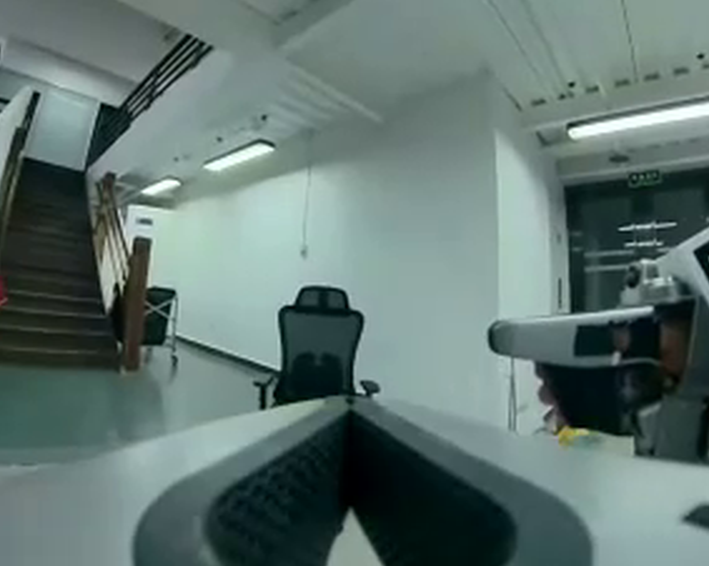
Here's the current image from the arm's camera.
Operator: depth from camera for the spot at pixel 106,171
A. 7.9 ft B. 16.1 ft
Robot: B
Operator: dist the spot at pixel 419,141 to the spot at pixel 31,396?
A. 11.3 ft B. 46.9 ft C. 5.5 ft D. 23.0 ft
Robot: A
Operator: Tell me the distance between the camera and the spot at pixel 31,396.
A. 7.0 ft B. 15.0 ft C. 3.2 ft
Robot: A
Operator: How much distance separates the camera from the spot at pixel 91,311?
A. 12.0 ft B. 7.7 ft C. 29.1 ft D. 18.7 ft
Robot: A
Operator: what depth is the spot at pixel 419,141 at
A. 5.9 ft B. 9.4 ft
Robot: B
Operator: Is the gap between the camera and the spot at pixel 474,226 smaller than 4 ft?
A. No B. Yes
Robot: A
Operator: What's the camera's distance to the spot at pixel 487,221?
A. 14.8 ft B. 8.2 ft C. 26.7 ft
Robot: B
